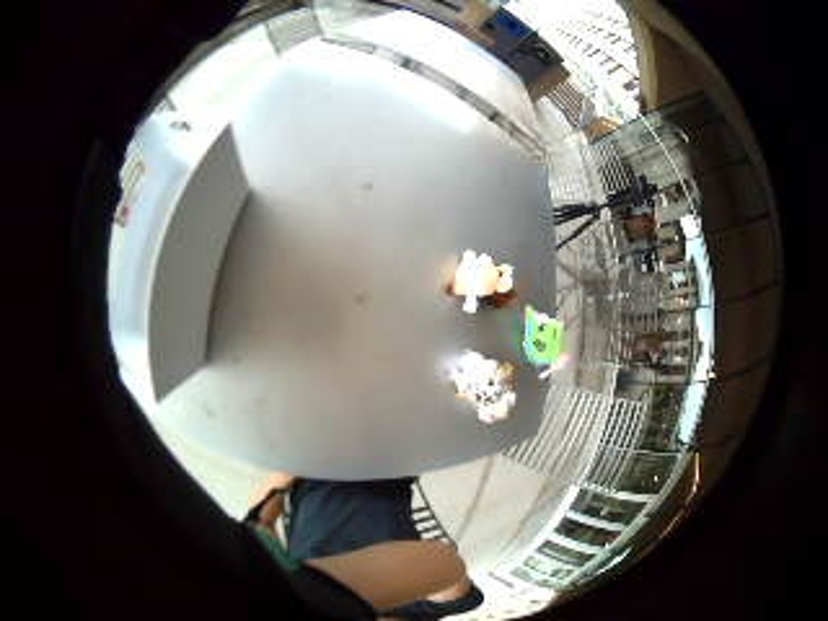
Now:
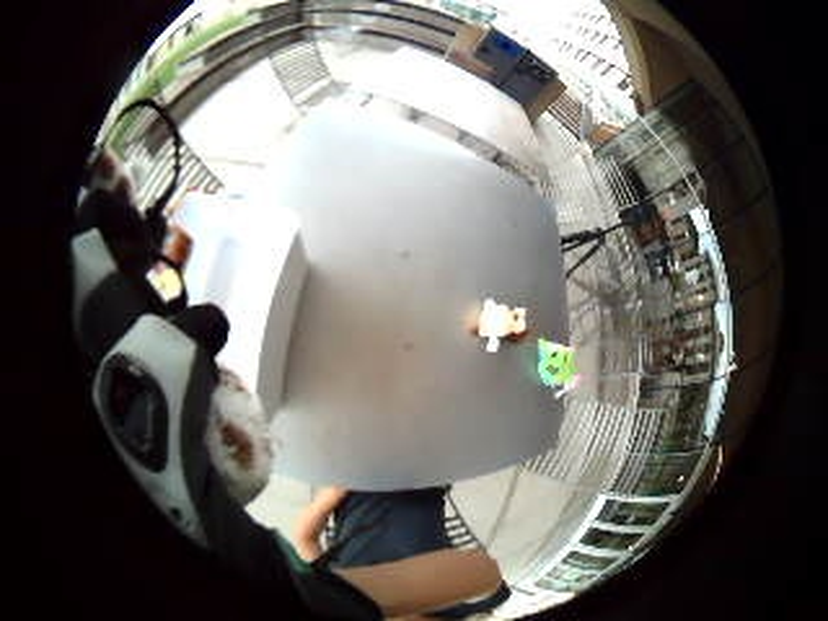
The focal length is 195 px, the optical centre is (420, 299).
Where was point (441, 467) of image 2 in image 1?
[403, 450]
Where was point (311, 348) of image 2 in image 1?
[244, 293]
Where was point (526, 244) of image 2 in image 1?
[514, 204]
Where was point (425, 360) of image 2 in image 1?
[386, 318]
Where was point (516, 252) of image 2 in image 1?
[503, 209]
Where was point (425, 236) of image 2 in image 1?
[399, 171]
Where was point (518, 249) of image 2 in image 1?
[506, 207]
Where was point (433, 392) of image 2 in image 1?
[394, 359]
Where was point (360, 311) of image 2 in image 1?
[308, 249]
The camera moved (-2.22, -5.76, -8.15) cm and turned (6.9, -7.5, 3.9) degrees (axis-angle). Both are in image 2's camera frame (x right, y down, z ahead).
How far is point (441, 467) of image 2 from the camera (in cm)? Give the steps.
In image 1: (403, 450)
Lens distortion: too large to triangulate
Depth ≈ 38.3 cm
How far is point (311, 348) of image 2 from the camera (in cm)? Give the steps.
In image 1: (244, 293)
Lens distortion: too large to triangulate
Depth ≈ 34.4 cm
